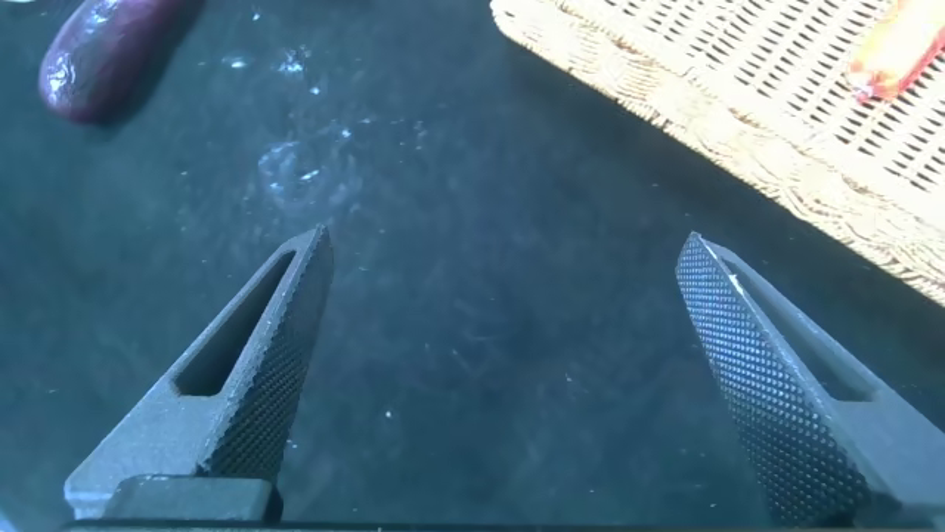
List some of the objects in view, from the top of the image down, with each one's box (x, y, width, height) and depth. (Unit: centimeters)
1. purple eggplant: [38, 0, 150, 123], 31.7 cm
2. orange carrot: [848, 0, 97, 102], 21.9 cm

